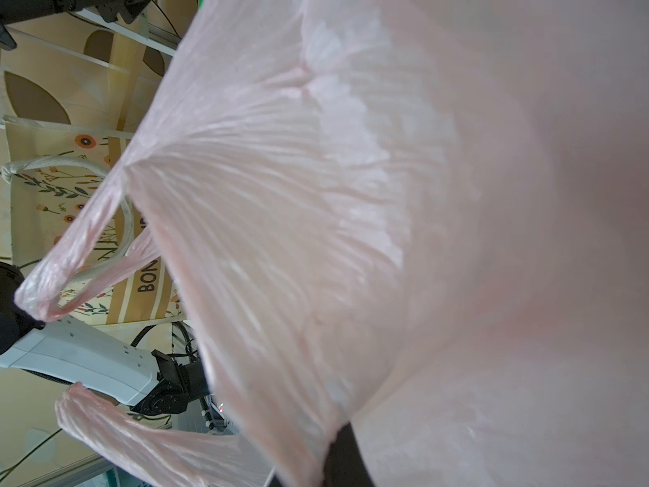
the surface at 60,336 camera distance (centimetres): 31.3
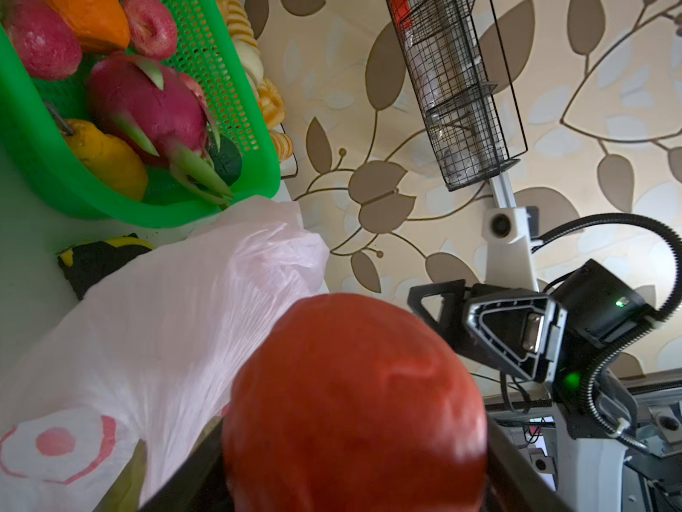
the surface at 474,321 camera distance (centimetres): 19.7
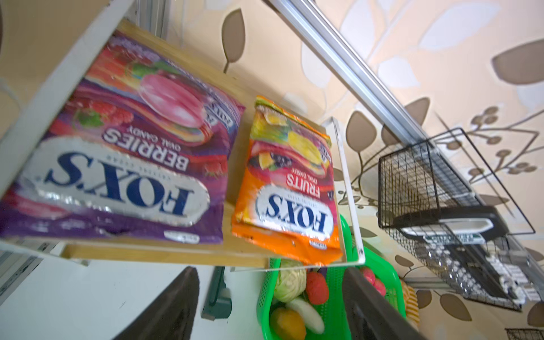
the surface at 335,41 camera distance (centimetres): 27.1
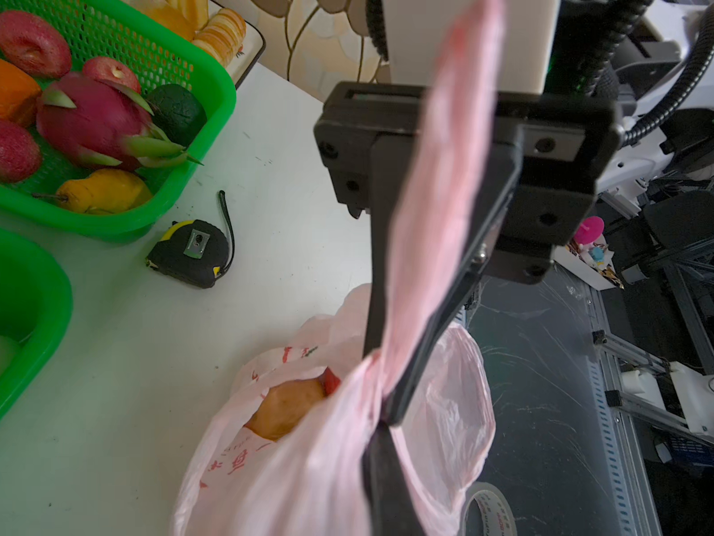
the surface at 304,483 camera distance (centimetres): 6.9
